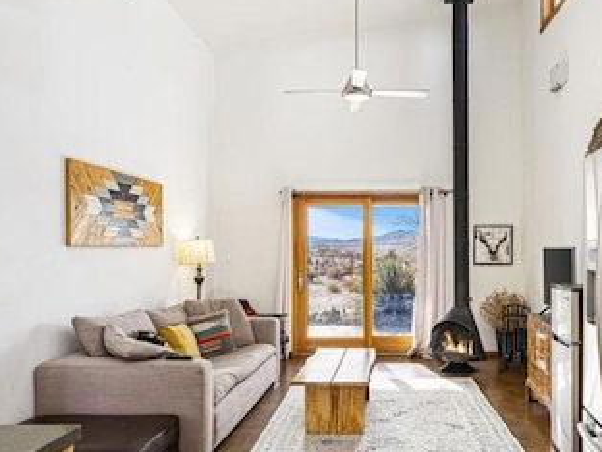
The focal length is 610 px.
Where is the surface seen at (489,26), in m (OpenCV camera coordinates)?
(2.32, -2.44, 7.24)

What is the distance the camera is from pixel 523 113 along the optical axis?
701 cm

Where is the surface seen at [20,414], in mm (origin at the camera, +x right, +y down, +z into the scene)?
(-1602, 1101, 3747)

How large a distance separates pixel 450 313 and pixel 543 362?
6.03ft

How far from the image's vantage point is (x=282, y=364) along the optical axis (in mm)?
6984

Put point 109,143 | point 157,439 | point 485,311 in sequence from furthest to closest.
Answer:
1. point 485,311
2. point 109,143
3. point 157,439

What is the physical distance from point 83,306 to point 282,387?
7.14 ft

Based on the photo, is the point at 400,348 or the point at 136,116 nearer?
the point at 136,116

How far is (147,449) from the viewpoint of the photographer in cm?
333

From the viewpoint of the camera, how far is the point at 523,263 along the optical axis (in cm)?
695

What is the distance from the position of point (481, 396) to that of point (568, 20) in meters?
3.52

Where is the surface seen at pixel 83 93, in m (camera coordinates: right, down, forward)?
(-1.51, -0.93, 4.61)

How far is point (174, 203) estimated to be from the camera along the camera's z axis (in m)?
6.36

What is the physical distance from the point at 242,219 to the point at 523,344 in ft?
12.0

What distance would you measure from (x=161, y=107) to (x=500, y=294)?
4.25 metres

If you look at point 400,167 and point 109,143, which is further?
point 400,167

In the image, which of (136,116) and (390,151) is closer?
(136,116)

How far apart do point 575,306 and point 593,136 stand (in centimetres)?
156

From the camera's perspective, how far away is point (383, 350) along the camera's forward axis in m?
7.40

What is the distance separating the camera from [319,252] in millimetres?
7559

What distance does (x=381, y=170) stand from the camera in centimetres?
734

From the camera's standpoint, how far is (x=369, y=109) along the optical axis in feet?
24.3

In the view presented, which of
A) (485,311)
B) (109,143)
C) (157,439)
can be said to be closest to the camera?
(157,439)
